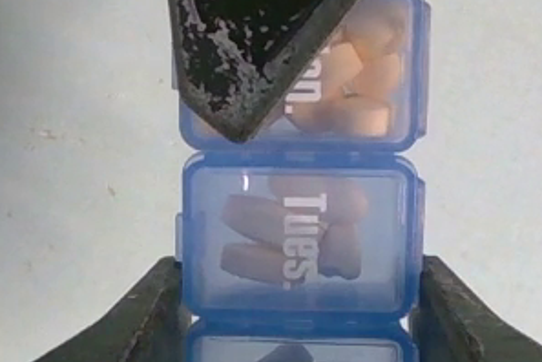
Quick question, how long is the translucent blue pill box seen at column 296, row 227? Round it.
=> around 4 cm
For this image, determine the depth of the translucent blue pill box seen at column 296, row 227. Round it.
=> around 12 cm
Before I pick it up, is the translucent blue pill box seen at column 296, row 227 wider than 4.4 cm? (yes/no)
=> no
